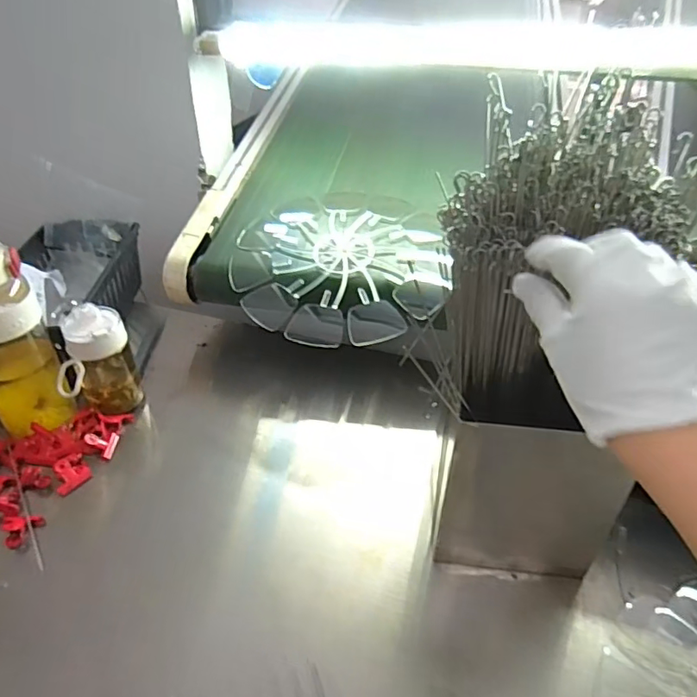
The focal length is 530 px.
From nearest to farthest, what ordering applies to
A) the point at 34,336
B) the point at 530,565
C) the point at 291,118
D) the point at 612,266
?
the point at 612,266, the point at 530,565, the point at 34,336, the point at 291,118

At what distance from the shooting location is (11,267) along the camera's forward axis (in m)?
0.573

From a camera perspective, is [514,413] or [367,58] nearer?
[514,413]

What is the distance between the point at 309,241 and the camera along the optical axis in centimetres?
77.8

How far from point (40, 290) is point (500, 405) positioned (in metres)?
0.713

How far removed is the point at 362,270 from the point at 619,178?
0.380 m

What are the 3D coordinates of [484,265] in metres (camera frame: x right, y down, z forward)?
(0.100, -0.061, 0.389)

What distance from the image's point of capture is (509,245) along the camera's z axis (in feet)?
1.275

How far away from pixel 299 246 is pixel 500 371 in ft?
1.382

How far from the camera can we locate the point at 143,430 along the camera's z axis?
30.87 inches

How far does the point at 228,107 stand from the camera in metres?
0.991

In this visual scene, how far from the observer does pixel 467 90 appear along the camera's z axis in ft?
3.111

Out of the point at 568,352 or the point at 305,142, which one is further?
the point at 305,142

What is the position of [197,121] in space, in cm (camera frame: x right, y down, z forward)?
(-26.5, -39.8, 92.3)

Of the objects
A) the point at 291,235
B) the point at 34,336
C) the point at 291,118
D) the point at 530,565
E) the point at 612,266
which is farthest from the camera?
the point at 291,118

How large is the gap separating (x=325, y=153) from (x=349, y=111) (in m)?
0.111

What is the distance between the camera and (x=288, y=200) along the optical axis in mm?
860

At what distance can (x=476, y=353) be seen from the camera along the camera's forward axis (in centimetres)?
42.8

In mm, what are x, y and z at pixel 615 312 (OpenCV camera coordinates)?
(137, -18, 271)

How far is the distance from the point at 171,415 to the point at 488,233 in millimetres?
654

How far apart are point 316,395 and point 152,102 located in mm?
573

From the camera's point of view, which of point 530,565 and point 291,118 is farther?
point 291,118

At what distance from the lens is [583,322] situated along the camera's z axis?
0.926 ft
